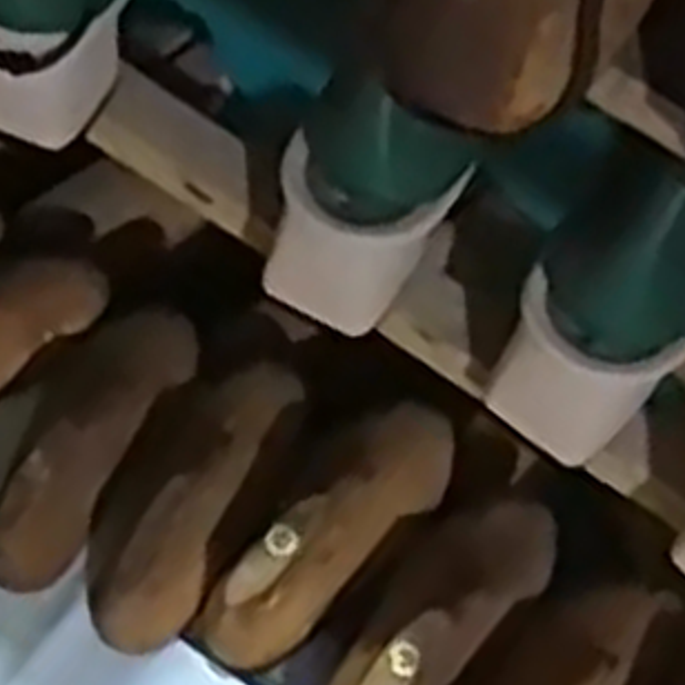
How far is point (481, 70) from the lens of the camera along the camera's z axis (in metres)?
0.412

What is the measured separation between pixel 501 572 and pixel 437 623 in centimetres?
5.4

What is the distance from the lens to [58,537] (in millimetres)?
660

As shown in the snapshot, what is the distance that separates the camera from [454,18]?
404 mm

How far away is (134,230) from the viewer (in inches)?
31.91

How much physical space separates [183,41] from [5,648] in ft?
1.388

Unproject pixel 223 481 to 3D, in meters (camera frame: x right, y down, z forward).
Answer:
(-0.047, 0.055, 0.668)

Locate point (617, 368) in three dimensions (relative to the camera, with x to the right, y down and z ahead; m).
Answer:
(0.088, 0.009, 0.557)

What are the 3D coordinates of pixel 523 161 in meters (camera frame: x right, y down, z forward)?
(0.058, -0.058, 0.556)

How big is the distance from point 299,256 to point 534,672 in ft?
0.587

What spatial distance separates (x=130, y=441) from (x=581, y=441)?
189 mm

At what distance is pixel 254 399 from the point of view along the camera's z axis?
0.698 metres

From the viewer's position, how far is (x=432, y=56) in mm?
415

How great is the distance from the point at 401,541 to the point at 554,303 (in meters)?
0.160

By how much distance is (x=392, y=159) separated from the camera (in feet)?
1.824

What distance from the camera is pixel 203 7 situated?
0.970 metres

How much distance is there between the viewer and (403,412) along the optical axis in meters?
0.706
